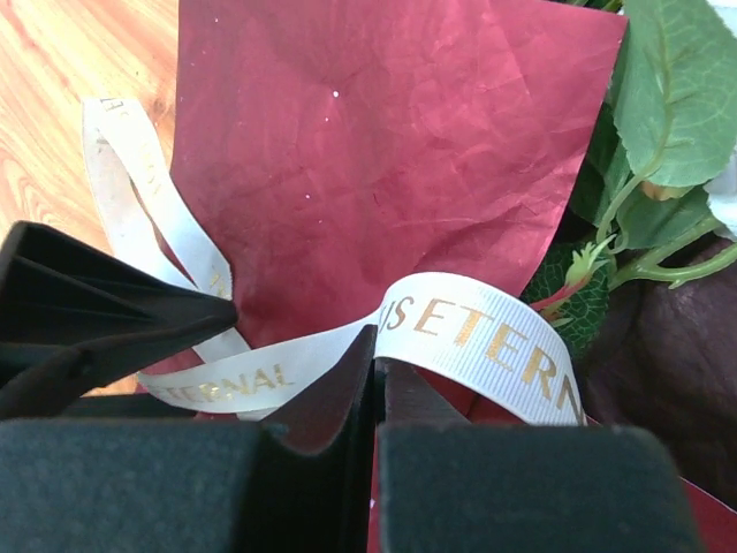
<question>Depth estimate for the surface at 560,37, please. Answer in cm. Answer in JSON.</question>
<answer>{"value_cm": 10.3}</answer>
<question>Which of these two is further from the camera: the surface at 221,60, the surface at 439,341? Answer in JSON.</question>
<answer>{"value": "surface at 221,60"}</answer>
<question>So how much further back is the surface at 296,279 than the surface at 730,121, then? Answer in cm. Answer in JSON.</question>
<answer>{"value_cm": 9.8}</answer>
